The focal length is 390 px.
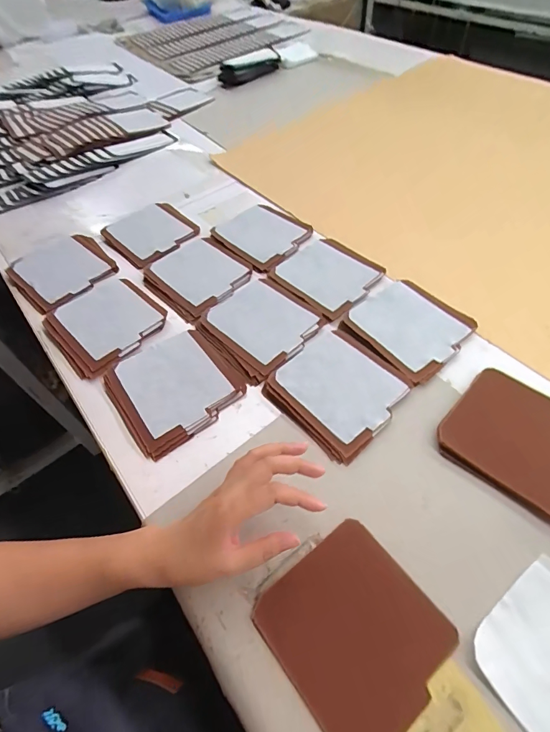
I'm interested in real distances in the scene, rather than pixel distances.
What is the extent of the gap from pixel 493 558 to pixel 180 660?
0.338 metres

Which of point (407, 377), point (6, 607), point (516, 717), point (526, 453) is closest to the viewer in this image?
point (516, 717)

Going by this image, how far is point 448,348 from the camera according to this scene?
48.3 centimetres

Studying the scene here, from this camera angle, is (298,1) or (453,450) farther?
(298,1)

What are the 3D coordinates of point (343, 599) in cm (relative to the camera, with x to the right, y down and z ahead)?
(6.0, 20.4, 34.0)

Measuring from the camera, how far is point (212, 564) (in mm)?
311

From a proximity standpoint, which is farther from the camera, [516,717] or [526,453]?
[526,453]

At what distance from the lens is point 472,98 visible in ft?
3.407

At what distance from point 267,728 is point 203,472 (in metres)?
0.214

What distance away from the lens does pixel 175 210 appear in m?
0.683

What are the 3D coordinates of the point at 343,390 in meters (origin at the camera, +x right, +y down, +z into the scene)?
(0.080, 0.029, 0.459)

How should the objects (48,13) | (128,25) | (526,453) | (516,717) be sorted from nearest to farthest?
(516,717) → (526,453) → (48,13) → (128,25)

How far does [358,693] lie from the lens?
0.302m

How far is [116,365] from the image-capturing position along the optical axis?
1.615 feet

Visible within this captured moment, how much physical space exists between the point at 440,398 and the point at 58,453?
3.309ft

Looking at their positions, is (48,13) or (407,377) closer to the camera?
(407,377)

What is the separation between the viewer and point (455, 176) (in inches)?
49.04

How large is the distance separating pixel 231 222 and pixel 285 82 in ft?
2.303

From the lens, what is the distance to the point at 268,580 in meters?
0.352

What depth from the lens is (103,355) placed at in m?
0.502

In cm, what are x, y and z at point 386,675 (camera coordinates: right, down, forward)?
(8.8, 24.5, 30.8)

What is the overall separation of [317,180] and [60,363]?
1078mm

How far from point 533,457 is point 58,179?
2.890 ft
